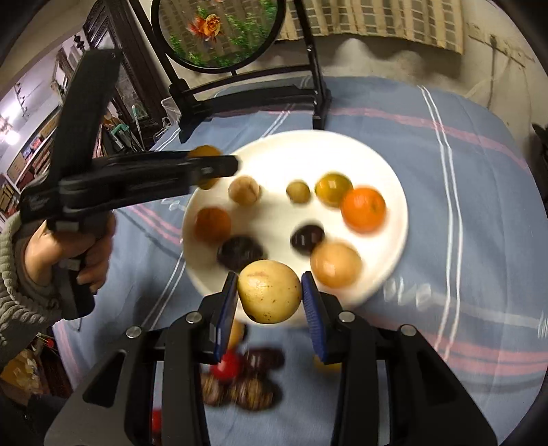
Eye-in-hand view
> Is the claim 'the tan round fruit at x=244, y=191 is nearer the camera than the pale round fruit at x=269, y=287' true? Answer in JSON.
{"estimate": "no"}
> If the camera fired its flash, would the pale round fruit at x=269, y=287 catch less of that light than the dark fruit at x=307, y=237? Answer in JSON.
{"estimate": "no"}
